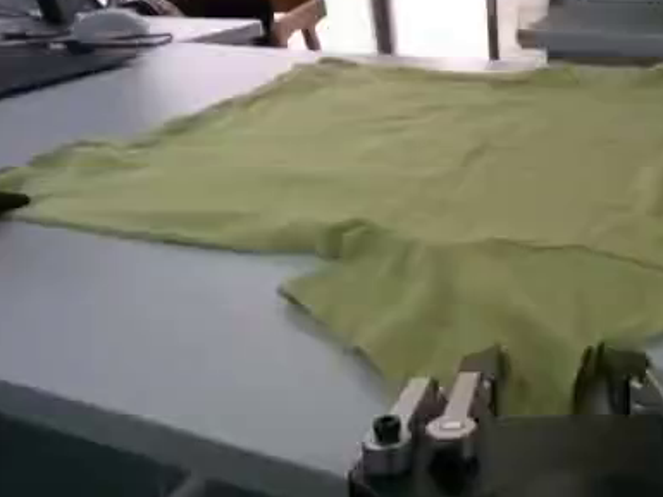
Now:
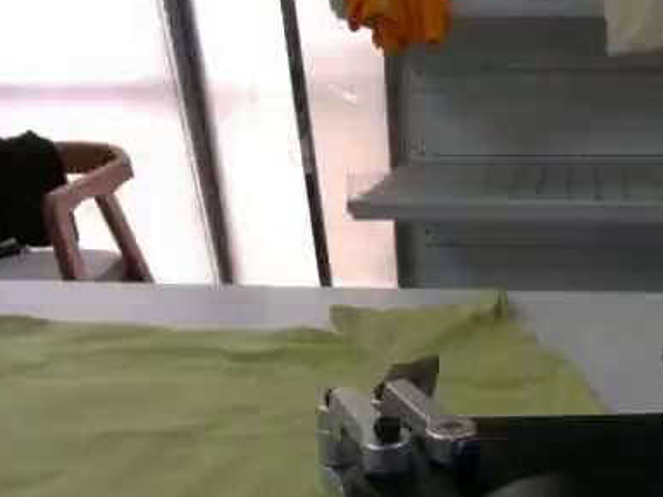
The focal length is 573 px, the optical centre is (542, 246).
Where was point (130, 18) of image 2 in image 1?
out of view
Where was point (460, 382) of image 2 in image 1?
[650, 104]
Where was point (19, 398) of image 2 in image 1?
[355, 93]
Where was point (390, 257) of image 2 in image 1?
hidden
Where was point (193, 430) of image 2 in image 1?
[473, 111]
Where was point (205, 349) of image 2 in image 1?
[461, 81]
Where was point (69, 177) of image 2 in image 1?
[275, 15]
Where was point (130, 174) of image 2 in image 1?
[324, 12]
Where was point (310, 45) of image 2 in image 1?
out of view
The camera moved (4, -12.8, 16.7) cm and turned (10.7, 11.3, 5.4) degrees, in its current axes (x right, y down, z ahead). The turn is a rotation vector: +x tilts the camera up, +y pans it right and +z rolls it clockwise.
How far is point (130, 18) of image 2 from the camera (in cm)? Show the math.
In image 1: out of view, so can't triangulate
Estimated depth ≈ 164.4 cm
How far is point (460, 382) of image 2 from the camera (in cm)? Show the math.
In image 1: (650, 104)
Lens distortion: small
With the camera's turn undone = (650, 104) rotated by (-10.7, -11.3, -5.4) degrees = (526, 211)
Shift in y = 211 - 382 = -171 px
Pixels from centre = 211 - 246 = -35 px
Depth = (focal length × move down - pixels from centre × move ahead) / shift = (573 × (-12.8) - (-35) × 16.7) / (-171) = (-7334.4 - (-584.5)) / (-171) = -6749.9 / (-171) = 39.5 cm
